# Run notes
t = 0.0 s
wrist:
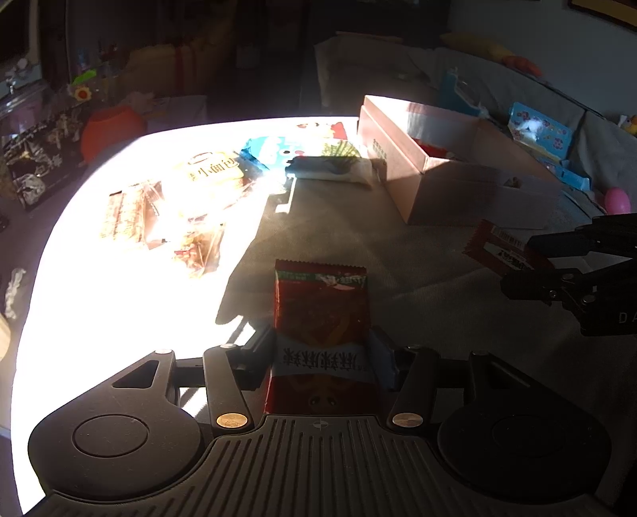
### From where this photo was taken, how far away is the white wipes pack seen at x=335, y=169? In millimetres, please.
It's roughly 284 millimeters from the lens.

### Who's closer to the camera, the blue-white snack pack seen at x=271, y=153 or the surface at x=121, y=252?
The surface at x=121, y=252.

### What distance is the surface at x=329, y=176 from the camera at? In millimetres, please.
About 281 millimeters.

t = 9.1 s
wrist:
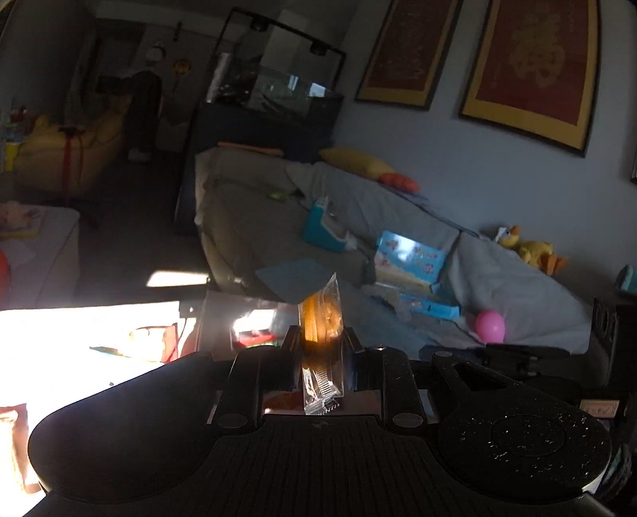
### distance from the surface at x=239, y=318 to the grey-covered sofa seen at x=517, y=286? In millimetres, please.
~855 millimeters

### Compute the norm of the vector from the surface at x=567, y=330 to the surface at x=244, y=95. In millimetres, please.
Approximately 2066 millimeters.

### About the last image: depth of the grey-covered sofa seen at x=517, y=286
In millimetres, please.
It's 800 millimeters away.

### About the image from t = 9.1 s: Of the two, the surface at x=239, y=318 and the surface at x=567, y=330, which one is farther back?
It's the surface at x=567, y=330.

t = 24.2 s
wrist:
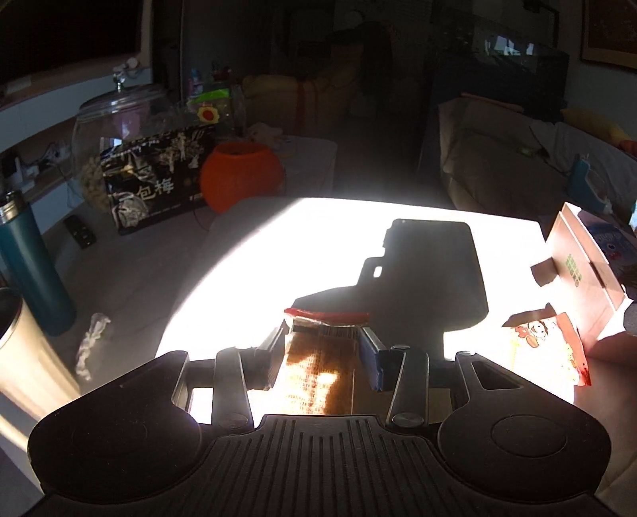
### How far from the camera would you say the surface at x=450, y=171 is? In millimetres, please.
Roughly 1455 millimeters from the viewpoint.

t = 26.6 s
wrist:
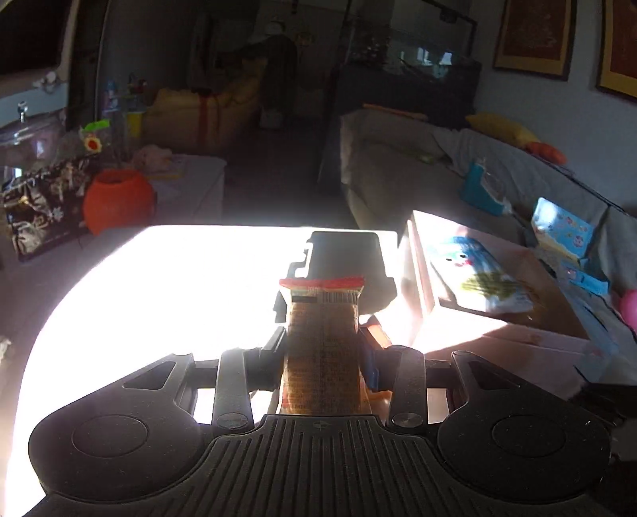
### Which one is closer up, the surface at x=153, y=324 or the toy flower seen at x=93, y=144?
It's the surface at x=153, y=324.

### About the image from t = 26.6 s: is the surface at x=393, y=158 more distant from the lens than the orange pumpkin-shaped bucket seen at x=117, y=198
Yes.

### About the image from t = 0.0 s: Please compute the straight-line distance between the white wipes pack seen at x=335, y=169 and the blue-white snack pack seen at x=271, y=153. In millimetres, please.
Somewhere around 76 millimeters.

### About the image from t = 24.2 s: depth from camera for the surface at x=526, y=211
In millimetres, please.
Close to 735 millimeters.

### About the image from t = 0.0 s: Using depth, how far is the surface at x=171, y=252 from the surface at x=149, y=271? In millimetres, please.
Just about 22 millimeters.

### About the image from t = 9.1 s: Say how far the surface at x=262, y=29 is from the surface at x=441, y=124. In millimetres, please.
My estimate is 1382 millimeters.

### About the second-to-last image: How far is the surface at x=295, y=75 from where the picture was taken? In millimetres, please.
Estimated at 1482 millimeters.

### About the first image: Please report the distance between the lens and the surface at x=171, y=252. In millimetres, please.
197 millimeters, roughly.

